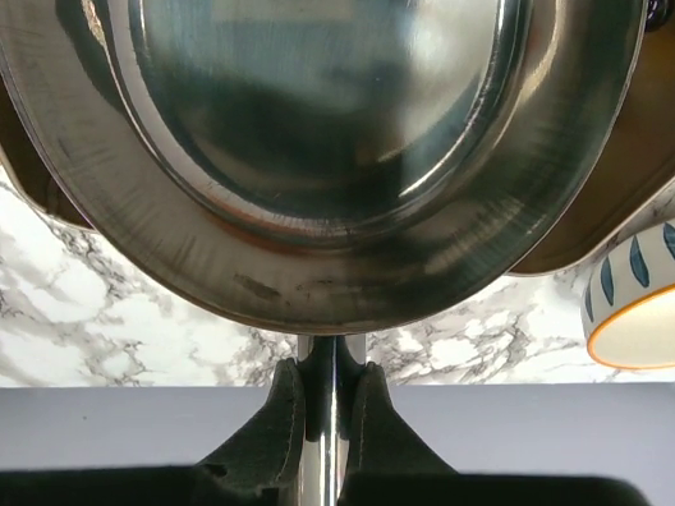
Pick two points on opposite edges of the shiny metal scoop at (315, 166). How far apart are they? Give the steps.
True span ~ 12.2 cm
Endpoints: (50, 166), (592, 166)
Span in the image = 592 - 50 = 542 px
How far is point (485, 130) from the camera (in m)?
0.131
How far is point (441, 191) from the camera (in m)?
0.136
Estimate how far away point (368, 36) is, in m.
0.122
